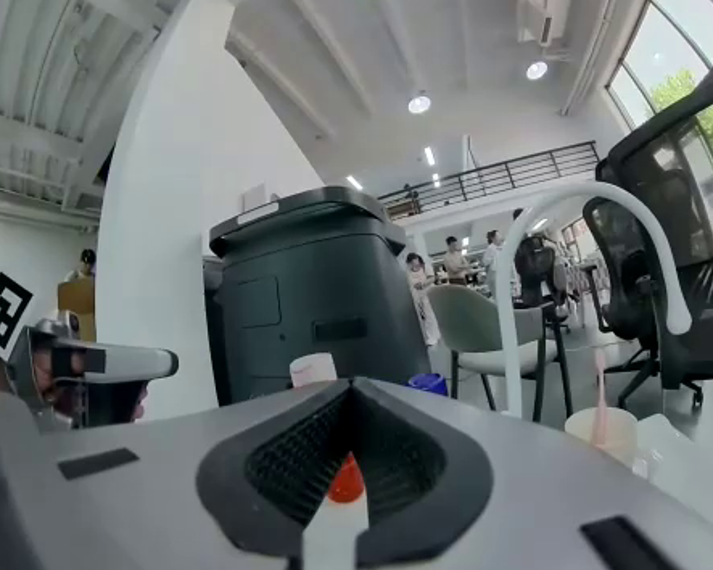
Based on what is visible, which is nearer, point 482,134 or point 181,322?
point 181,322

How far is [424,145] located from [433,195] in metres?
1.266

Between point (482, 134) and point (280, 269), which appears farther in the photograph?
point (482, 134)

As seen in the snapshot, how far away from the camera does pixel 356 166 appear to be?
19.707 ft

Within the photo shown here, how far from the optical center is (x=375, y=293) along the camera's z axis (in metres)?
0.529

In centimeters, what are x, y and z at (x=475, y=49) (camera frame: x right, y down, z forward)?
(224.5, -432.4, 306.2)

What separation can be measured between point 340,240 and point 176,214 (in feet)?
1.451

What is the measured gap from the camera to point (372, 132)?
5.197m

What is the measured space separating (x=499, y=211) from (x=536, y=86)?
2.997m

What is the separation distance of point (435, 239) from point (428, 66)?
3.951 meters

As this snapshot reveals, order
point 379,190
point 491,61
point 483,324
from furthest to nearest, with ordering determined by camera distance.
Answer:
point 379,190 > point 491,61 > point 483,324

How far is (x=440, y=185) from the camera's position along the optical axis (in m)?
5.656

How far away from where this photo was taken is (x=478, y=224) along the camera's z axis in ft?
17.583

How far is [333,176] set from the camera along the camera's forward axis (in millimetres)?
6147

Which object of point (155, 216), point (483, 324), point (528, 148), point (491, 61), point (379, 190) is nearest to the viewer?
point (155, 216)

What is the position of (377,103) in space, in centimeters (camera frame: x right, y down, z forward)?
(47.0, -398.7, 454.2)

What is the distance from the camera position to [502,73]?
3.467 metres

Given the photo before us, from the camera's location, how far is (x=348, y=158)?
5849 millimetres

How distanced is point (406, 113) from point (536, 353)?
18.742 feet

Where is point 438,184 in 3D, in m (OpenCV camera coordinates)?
(2.099, -2.537, 5.698)

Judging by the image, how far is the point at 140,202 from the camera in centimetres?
44.3

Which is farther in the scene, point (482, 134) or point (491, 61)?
point (482, 134)

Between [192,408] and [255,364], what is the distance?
7.68 inches
